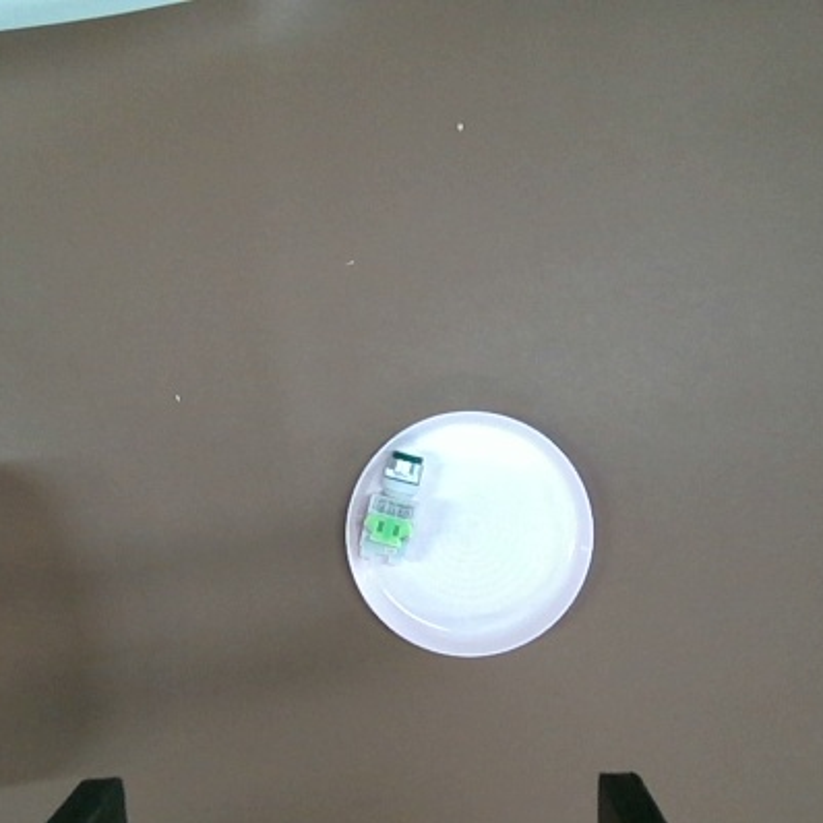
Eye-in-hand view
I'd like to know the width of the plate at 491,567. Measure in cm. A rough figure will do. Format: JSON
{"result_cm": 19}
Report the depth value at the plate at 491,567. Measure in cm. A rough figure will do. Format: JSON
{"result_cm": 62}
